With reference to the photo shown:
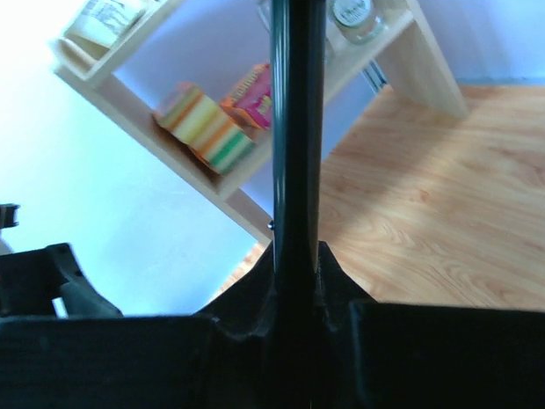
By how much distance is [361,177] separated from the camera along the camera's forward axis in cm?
70.1

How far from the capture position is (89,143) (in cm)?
64.9

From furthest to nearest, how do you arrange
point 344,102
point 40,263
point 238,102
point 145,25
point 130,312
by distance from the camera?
1. point 344,102
2. point 130,312
3. point 238,102
4. point 145,25
5. point 40,263

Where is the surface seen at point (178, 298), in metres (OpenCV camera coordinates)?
(-0.196, 0.197, 0.802)

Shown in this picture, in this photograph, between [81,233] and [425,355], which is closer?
[425,355]

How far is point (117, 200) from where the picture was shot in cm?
69.5

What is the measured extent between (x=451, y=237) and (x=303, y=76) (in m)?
0.494

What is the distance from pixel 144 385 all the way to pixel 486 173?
1.932 feet

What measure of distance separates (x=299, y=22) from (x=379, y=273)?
51.6cm

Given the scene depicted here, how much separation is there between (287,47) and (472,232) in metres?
0.492

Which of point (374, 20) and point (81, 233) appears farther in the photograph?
point (81, 233)

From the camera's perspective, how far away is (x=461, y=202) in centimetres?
52.1

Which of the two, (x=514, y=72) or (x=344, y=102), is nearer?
(x=514, y=72)

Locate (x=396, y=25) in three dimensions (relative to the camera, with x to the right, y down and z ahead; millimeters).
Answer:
(173, -249, 511)

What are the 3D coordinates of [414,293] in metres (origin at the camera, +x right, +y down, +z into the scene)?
(0.188, 0.117, 0.486)

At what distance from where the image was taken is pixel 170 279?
0.782 metres

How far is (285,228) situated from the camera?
85 millimetres

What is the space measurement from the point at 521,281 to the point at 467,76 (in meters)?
0.444

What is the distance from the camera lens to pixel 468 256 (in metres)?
0.467

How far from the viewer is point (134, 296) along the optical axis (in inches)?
29.98

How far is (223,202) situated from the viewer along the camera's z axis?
0.548 metres

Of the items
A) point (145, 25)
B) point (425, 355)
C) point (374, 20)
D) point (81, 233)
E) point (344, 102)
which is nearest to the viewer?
point (425, 355)

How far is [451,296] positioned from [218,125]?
38.4 centimetres
